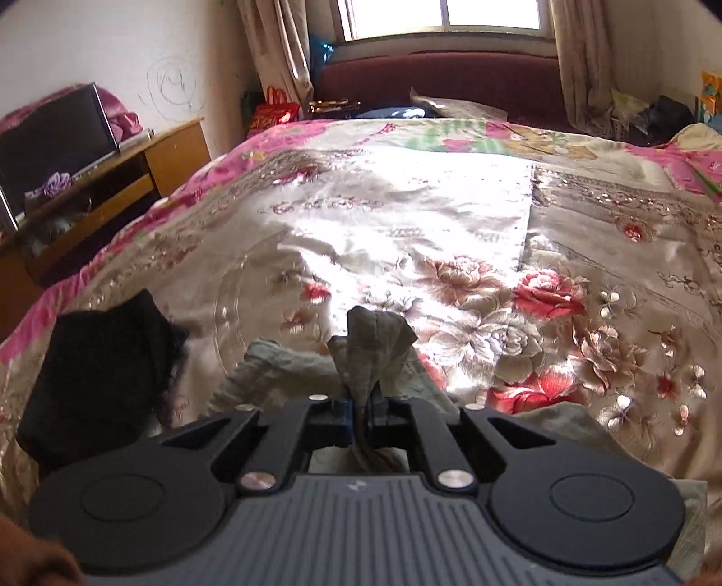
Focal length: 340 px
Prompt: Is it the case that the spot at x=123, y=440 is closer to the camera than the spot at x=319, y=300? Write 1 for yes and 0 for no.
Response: 1

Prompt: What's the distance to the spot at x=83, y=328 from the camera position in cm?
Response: 32.6 centimeters

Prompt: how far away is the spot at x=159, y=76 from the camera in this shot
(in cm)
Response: 141.7 centimeters

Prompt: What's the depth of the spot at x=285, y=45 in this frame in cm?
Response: 171.7 centimeters

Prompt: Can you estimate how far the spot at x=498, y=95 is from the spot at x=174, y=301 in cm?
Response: 203.3 centimeters

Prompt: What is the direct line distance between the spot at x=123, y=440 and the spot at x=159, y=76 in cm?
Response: 213.6 centimeters

